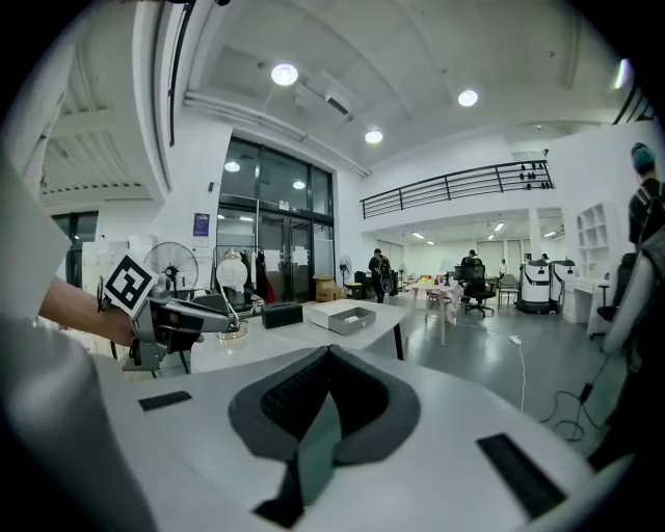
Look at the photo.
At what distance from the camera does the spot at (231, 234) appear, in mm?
Around 3001mm
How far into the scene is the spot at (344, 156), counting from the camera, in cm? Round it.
Around 437cm
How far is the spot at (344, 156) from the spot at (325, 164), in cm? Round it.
Around 68cm
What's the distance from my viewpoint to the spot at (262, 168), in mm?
Around 3424mm
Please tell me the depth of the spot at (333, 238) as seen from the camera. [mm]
Around 5008mm
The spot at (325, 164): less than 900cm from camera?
Yes
